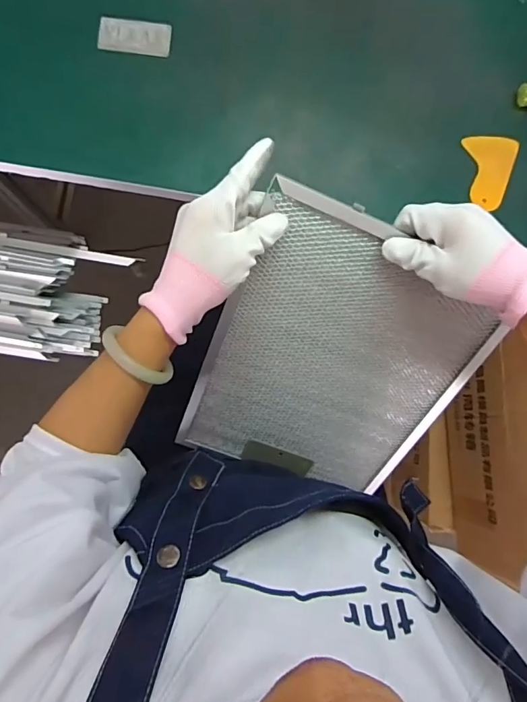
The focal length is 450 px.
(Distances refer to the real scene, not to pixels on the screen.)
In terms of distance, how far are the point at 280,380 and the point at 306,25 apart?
0.413m

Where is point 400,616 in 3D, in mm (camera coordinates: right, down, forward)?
(82, 158, 267)

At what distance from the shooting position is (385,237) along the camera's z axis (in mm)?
373

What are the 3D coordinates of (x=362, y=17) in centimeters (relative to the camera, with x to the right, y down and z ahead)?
(11.7, -39.2, 52.7)

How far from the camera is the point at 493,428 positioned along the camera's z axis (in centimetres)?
70.6

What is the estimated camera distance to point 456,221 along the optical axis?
33.9cm

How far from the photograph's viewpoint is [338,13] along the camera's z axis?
20.64 inches

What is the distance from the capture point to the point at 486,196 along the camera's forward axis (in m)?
0.516

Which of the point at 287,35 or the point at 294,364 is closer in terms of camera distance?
the point at 294,364

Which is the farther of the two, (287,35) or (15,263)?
(15,263)

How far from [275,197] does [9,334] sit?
41.6cm

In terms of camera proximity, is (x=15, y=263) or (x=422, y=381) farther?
(x=15, y=263)

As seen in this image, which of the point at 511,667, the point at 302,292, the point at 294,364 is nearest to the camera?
the point at 511,667

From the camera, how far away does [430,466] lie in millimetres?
839

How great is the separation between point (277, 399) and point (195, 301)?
197 mm

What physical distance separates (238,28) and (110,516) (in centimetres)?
53.6

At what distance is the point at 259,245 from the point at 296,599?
248mm

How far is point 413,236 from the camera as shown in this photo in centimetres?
36.6

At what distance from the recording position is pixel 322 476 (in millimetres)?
564

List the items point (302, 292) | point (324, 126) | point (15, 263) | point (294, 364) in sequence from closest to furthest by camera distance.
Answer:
1. point (302, 292)
2. point (294, 364)
3. point (324, 126)
4. point (15, 263)

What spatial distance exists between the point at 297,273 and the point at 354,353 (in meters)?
0.109

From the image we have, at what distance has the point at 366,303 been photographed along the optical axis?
1.373 ft

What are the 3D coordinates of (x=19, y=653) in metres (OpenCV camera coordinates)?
(-0.116, 0.143, 0.213)
